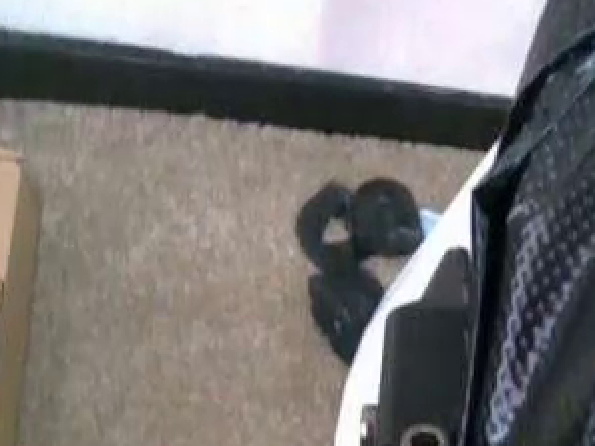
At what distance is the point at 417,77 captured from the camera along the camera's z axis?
55.5cm

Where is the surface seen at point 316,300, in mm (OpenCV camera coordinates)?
(18, 48, 537)

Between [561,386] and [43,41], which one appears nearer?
[561,386]

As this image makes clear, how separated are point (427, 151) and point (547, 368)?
0.54 meters

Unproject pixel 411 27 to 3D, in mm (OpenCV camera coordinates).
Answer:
(91, -116, 515)

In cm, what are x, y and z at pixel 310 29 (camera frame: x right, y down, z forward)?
(1.3, -11.1, 51.6)

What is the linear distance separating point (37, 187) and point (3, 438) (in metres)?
0.16

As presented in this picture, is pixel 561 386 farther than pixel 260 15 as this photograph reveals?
No

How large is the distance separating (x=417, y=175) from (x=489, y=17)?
13.6cm

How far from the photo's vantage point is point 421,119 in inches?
23.17

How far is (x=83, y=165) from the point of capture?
551mm

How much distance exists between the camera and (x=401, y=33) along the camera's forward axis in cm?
51.8

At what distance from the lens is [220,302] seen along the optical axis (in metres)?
0.52

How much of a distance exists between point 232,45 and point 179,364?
0.19m

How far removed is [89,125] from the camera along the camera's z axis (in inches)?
22.25

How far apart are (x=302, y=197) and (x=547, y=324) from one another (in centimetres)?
49.2

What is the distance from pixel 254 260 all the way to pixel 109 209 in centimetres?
11.2

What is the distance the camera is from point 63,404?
47.5cm

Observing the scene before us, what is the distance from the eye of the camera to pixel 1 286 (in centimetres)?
44.4

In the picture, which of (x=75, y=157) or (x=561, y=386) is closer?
(x=561, y=386)

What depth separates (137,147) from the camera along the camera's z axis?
56.5cm
